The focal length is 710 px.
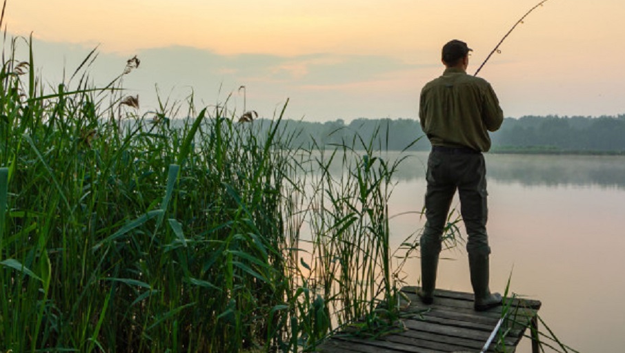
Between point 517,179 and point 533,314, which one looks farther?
point 517,179

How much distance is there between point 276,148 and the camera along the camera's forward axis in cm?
480

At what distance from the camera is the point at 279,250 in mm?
4685

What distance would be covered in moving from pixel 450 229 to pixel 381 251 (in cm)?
132

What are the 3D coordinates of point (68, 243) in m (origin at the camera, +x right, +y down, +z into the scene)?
(-1.03, 0.28, 3.01)

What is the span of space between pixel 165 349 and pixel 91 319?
1.29 feet

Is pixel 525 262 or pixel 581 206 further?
pixel 581 206

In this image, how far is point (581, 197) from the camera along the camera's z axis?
24.0 meters

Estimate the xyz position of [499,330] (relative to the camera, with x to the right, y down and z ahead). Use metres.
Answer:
(1.17, 0.96, 4.36)

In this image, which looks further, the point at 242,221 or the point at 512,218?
the point at 512,218

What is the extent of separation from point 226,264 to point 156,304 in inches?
15.3

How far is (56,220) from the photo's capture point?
310 cm

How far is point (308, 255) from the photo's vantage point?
213 inches

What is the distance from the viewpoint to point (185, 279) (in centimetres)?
331

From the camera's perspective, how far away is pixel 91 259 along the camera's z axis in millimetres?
3013

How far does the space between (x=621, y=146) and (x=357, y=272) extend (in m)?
64.0

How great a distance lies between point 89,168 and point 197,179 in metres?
0.60

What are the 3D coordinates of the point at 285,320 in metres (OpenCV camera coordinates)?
(-0.18, 0.94, 4.60)

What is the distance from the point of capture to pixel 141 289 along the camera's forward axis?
385cm

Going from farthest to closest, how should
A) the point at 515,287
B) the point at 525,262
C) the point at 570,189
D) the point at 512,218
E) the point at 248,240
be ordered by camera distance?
the point at 570,189 > the point at 512,218 > the point at 525,262 > the point at 515,287 > the point at 248,240

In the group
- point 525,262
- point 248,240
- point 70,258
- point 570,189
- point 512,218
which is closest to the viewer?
point 70,258

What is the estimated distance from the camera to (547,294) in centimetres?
960

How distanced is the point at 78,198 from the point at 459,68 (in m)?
2.81
